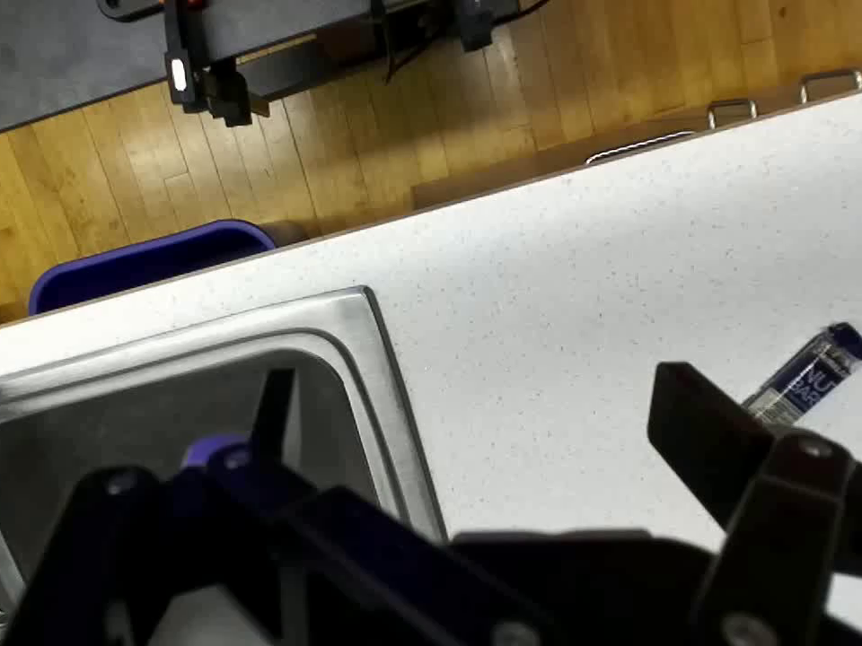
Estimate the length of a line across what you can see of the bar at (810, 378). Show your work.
Actual size ~ 3.7 cm
Edges: (794, 356), (824, 397)
Size in the image = sqrt((824 - 794)**2 + (397 - 356)**2) = 51 px
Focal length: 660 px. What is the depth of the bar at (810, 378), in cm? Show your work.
Depth = focal length * actual size / size in the image = 660 * 3.7 / 51 = 47.9 cm
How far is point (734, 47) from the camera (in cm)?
123.4
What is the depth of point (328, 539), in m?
0.09
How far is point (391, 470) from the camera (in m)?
0.57
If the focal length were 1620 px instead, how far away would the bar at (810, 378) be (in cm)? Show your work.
Depth = focal length * actual size / size in the image = 1620 * 3.7 / 51 = 117.5 cm
